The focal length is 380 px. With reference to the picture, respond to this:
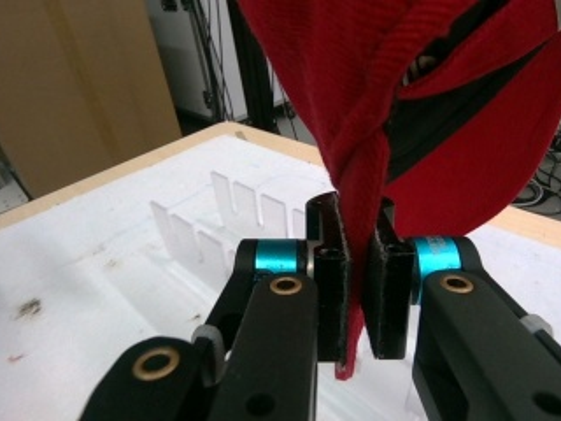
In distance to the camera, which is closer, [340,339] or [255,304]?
[255,304]

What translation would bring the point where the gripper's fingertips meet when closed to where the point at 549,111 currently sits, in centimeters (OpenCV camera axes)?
(7.6, -4.0, 1.2)

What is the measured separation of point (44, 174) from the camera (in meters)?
1.77

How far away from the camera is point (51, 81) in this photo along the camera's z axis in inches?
64.81

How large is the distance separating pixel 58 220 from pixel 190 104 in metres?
2.03

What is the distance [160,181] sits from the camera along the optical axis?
523 mm

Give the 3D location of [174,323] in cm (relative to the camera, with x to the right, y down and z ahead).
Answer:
(-8.3, 9.0, 30.8)

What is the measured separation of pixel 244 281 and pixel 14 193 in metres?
2.15

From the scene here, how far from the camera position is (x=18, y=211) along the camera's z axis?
53.9cm

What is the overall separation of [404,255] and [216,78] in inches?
51.48

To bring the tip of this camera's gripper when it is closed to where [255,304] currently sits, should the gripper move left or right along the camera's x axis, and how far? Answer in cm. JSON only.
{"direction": "left", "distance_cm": 2.1}

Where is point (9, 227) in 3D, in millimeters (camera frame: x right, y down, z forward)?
(-322, 20, 475)

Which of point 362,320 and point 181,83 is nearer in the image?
point 362,320

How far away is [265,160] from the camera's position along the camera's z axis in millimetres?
529

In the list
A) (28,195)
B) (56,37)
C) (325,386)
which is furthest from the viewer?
(28,195)

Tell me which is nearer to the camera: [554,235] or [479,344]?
[479,344]

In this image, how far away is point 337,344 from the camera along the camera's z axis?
87 millimetres

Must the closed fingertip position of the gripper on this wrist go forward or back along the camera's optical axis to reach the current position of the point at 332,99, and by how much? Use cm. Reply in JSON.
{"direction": "back", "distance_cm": 2.8}

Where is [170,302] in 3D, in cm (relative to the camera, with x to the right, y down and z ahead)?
(-9.2, 7.8, 32.8)

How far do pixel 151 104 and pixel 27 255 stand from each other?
1662 millimetres

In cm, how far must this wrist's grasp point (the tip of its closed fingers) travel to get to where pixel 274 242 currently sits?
2.8

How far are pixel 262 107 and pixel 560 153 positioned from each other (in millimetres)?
1326

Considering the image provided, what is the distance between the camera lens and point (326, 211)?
0.353 feet

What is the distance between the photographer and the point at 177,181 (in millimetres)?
516

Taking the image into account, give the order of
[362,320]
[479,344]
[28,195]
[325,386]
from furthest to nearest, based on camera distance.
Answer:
[28,195]
[325,386]
[362,320]
[479,344]

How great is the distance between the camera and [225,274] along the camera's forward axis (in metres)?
0.30

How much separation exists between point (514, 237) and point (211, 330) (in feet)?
1.13
